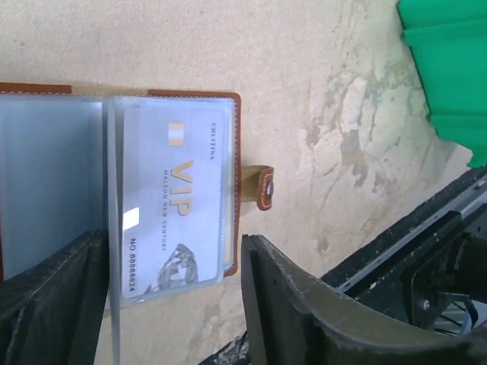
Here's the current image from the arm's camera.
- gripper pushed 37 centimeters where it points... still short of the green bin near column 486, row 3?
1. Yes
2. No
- 2
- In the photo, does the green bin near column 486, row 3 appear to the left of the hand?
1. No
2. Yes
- 1
